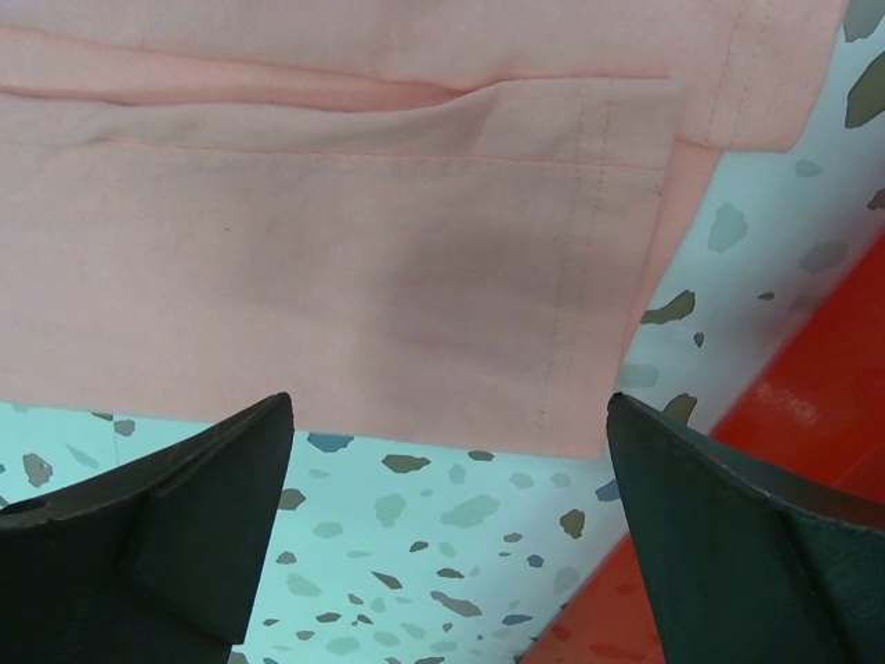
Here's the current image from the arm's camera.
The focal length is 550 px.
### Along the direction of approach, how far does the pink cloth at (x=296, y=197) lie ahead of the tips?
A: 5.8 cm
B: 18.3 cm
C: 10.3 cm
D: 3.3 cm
A

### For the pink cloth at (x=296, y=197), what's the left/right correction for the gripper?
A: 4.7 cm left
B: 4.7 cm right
A

